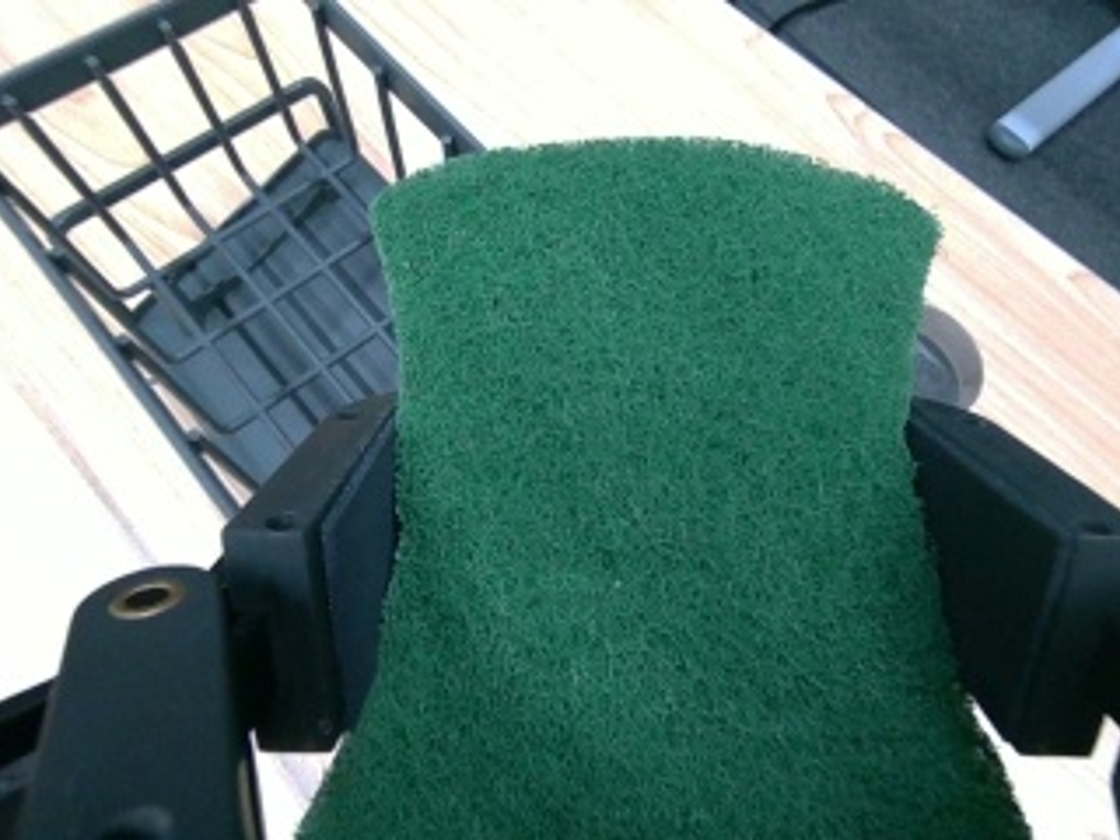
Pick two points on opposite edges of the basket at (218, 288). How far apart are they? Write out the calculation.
Physical span ≈ 9.1 cm
Opposite edges: (77, 316), (400, 71)
Apparent span = √((400 - 77)² + (316 - 71)²) = 405 px
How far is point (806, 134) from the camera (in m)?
0.313
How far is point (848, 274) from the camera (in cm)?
8.6
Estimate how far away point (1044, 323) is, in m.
0.288
